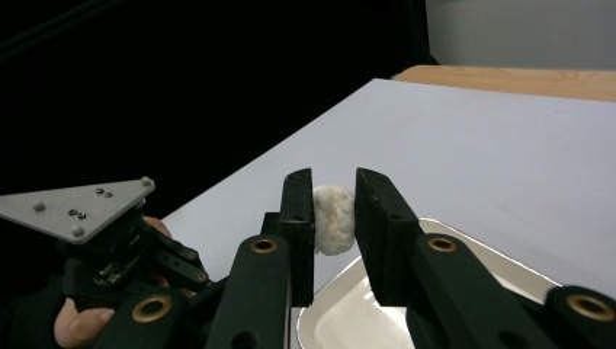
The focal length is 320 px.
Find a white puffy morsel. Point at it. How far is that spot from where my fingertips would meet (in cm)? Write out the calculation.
Where the fingertips would meet: pixel (332, 192), depth ≈ 11.2 cm
White puffy morsel: pixel (334, 198), depth ≈ 9.9 cm
Ahead = object depth − fingertip depth = 9.9 − 11.2 = -1.3 cm
Right of the fingertips ≈ 0.0 cm
Down from the fingertips ≈ 0.1 cm
Total distance = √(ahead² + right² + down²) = √((-1.3)² + 0.0² + 0.1²) = 1.3 cm
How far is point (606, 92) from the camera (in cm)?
33.7
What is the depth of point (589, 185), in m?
0.252
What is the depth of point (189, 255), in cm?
24.8
